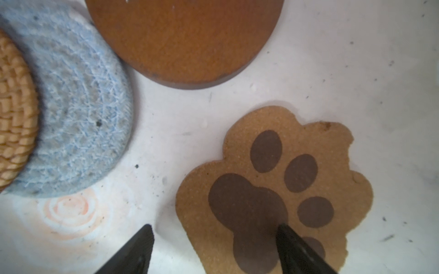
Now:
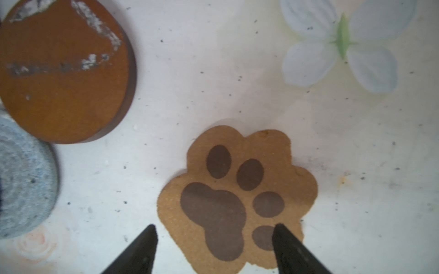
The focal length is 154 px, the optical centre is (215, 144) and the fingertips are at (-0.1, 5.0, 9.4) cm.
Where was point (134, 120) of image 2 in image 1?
[255, 78]
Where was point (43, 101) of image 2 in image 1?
[149, 11]
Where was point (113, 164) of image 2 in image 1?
[213, 127]
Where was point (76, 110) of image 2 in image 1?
[193, 38]
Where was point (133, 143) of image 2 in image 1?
[245, 108]
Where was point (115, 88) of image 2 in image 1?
[258, 26]
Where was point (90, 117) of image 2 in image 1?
[213, 55]
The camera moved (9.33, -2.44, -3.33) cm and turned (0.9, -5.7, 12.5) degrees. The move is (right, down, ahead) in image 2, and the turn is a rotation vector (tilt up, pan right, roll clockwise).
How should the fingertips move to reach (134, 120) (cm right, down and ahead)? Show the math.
Match in image 1: (255, 78)
Lens distortion: small
Corrected for the turn = (255, 78) rotated by (-0.9, 5.7, -12.5) degrees = (256, 70)
Parallax in x = 256 − 134 = 122 px
Pixels from centre = 256 − 215 = 41 px
Depth = (focal length × move right − pixels from centre × move ahead) / parallax = (154 × 9.33 − 41 × (-3.33)) / 122 = (1436.82 − (-136.53)) / 122 = 1573.35 / 122 = 12.9 cm
Right of the camera = (x − centre x) × depth / focal length = (134 − 215) × 12.9 / 154 = -6.8 cm
Down from the camera = (y − centre y) × depth / focal length = (120 − 144) × 12.9 / 154 = -2.0 cm
Offset = (right, down, depth) − fingertips = (-6.8, -2.0, 12.9) − (-0.1, 5.0, 9.4) = (-6.7, -7.0, 3.5) cm
Between the fingers? no
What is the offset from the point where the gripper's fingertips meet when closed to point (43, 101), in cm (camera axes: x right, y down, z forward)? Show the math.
Match in image 1: (149, 11)
Lens distortion: small
Corrected for the turn = (149, 11) rotated by (-0.9, 5.7, -12.5) degrees = (142, 36)
Parallax in x = 142 − 43 = 99 px
Pixels from centre = 142 − 215 = -73 px
Depth = (focal length × move right − pixels from centre × move ahead) / parallax = (154 × 9.33 − (-73) × (-3.33)) / 99 = (1436.82 − 243.09) / 99 = 1193.73 / 99 = 12.1 cm
Right of the camera = (x − centre x) × depth / focal length = (43 − 215) × 12.1 / 154 = -13.5 cm
Down from the camera = (y − centre y) × depth / focal length = (101 − 144) × 12.1 / 154 = -3.4 cm
Offset = (right, down, depth) − fingertips = (-13.5, -3.4, 12.1) − (-0.1, 5.0, 9.4) = (-13.4, -8.4, 2.7) cm
Between the fingers? no
